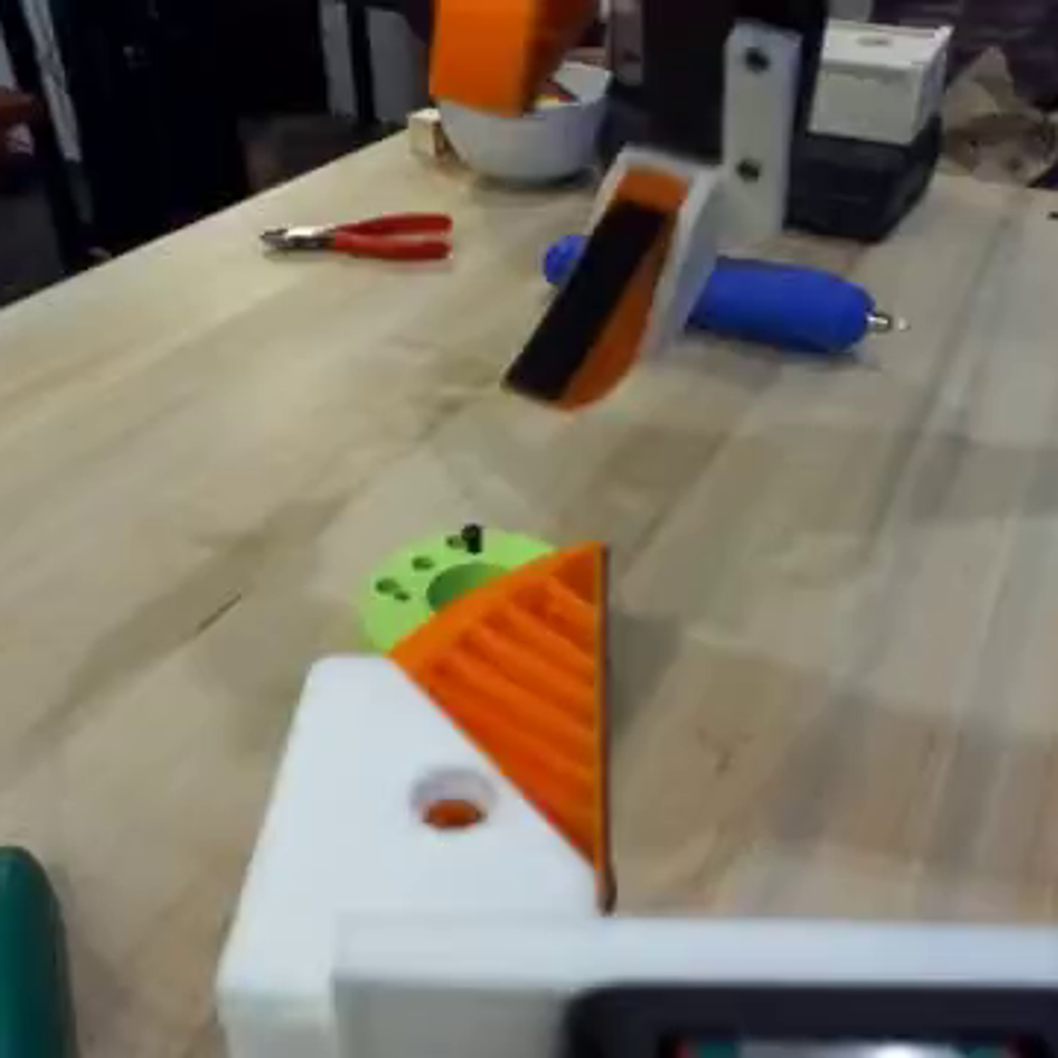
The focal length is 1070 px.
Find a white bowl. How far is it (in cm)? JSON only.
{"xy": [530, 148], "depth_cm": 82.7}
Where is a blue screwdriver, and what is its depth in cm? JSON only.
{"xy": [786, 307], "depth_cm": 61.6}
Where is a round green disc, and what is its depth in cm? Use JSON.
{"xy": [433, 571], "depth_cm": 42.7}
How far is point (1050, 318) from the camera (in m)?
0.685
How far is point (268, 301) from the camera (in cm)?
68.3
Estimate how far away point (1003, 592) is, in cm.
45.9
